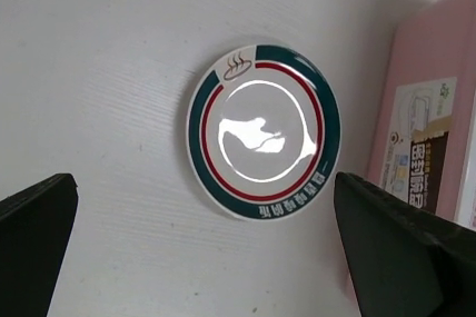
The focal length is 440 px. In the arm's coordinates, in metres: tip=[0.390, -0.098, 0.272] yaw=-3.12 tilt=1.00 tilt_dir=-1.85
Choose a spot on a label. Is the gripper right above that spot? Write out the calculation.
Label: at (422, 146)
Going straight down, the gripper lands at: (90, 166)
Error right in the image ≈ 0.312 m
Error up in the image ≈ 0.015 m
Image right, in the arm's axes = (cos(yaw), sin(yaw)) = (cos(-3.12), sin(-3.12)) = (-1.000, -0.022)
Image up, in the arm's axes = (-sin(yaw), cos(yaw)) = (0.022, -1.000)
Move = error right × image right + error up × image up = 0.312 × (-1.000, -0.022) + 0.015 × (0.022, -1.000) = (-0.312, -0.022) m
Target = tip + move = (0.390, -0.098) + (-0.312, -0.022) = (0.078, -0.120) m
Length of the move = √((-0.312)² + (-0.022)²) = 0.313 m
Lined up (within 0.02 m)? 0.313 ≥ 0.02, so no
